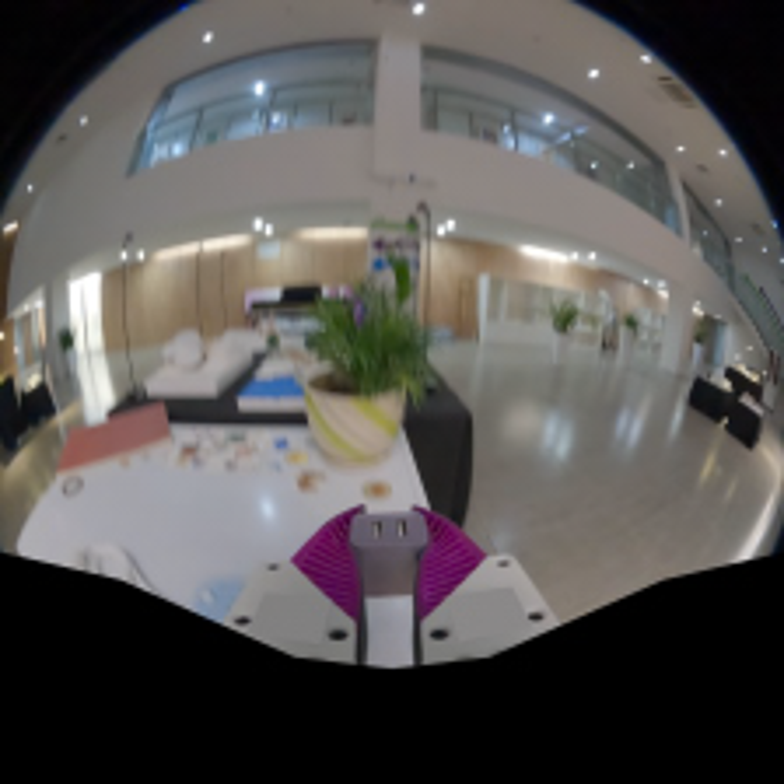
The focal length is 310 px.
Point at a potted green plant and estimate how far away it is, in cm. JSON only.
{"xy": [372, 348], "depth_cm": 44.9}
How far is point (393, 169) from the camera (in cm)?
285.5
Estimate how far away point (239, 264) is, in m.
4.62
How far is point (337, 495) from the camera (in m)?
0.47
